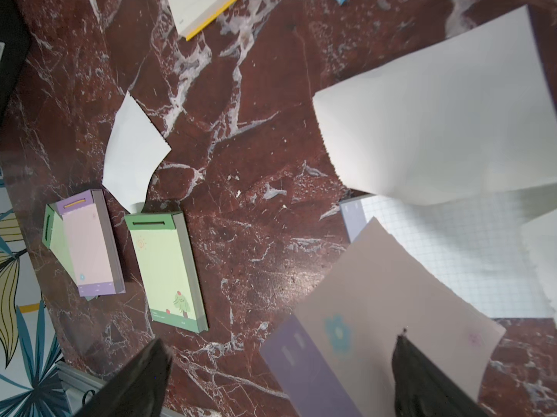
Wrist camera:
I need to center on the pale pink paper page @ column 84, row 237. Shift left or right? Left, judging by the image.
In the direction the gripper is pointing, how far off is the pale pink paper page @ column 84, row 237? Still 10.3 inches.
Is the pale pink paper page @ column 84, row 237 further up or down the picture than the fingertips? The pale pink paper page @ column 84, row 237 is further up in the picture.
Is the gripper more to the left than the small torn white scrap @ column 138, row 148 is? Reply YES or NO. NO
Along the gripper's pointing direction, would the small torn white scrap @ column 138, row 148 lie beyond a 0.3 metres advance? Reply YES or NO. NO
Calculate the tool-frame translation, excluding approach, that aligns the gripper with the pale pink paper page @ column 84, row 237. Go 11.5 inches to the left and 5.0 inches down.
